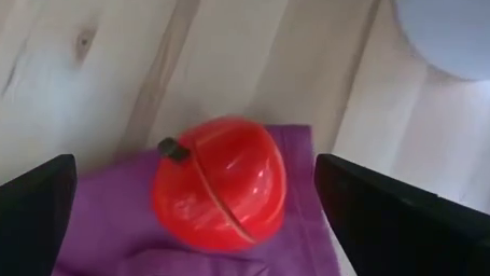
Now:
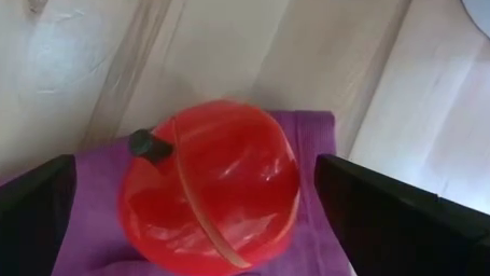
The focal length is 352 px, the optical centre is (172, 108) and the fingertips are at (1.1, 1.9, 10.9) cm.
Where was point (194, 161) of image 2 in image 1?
[207, 160]
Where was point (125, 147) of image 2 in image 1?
[155, 152]
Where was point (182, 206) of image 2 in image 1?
[199, 193]
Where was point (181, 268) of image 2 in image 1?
[199, 241]
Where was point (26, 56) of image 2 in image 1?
[74, 88]
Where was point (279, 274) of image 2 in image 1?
[278, 260]
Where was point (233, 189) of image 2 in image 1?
[235, 180]
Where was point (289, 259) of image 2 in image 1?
[285, 247]
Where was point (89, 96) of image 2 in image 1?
[123, 117]
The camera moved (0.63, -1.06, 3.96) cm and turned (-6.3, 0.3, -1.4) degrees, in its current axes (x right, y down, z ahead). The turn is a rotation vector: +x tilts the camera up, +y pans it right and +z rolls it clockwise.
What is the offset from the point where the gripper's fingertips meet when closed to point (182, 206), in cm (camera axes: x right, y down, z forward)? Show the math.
Match in image 1: (199, 193)
Lens distortion: small
Without the rotation = (199, 193) rotated by (6.3, -0.3, 1.4) degrees = (195, 154)
Shift in y = 154 - 206 = -52 px
Pixels from centre = 154 - 108 = 46 px
Depth = (focal length * move down - pixels from centre * move ahead) / shift = (352 * (-1.06) - 46 * 3.96) / (-52) = (-373.12 - 182.16) / (-52) = -555.28 / (-52) = 10.7 cm
Right of the camera = (x - centre x) * depth / focal length = (182 - 172) * 10.7 / 352 = 0.3 cm
Down from the camera = (y - centre y) * depth / focal length = (206 - 108) * 10.7 / 352 = 3.0 cm
From the fingertips = (right, down, depth) - fingertips = (0.3, 3.0, 10.7) - (1.1, 1.9, 10.9) = (-0.8, 1.1, -0.2) cm
If I closed now, would that point be between the fingertips? yes
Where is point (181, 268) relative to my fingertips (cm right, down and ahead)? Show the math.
Match in image 1: (199, 241)
Lens distortion: small
Without the rotation = (199, 241) rotated by (6.3, -0.3, 1.4) degrees = (194, 199)
Shift in y = 199 - 268 = -69 px
Pixels from centre = 199 - 108 = 91 px
Depth = (focal length * move down - pixels from centre * move ahead) / shift = (352 * (-1.06) - 91 * 3.96) / (-69) = (-373.12 - 360.36) / (-69) = -733.48 / (-69) = 10.6 cm
Right of the camera = (x - centre x) * depth / focal length = (181 - 172) * 10.6 / 352 = 0.3 cm
Down from the camera = (y - centre y) * depth / focal length = (268 - 108) * 10.6 / 352 = 4.8 cm
From the fingertips = (right, down, depth) - fingertips = (0.3, 4.8, 10.6) - (1.1, 1.9, 10.9) = (-0.8, 2.9, -0.3) cm
If I closed now, would that point be between the fingertips? no
